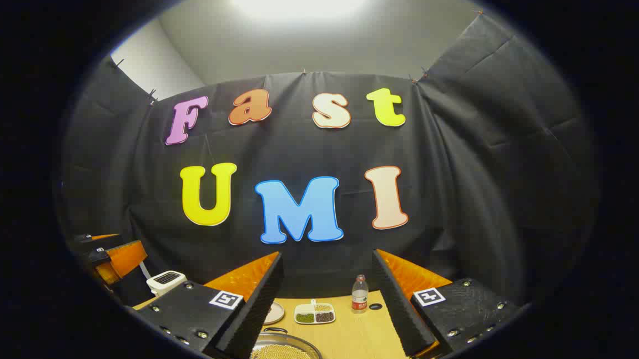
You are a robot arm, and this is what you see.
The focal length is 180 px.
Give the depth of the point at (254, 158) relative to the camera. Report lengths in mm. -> Its depth is about 775 mm.
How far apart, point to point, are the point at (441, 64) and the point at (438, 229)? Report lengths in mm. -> Close to 1192 mm.
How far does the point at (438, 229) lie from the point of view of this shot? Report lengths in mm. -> I'd estimate 712 mm.
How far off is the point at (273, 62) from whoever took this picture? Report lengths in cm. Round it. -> Its depth is about 173 cm.
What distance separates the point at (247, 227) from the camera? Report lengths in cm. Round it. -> Estimated at 73 cm.
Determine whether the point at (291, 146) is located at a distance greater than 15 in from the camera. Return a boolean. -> True
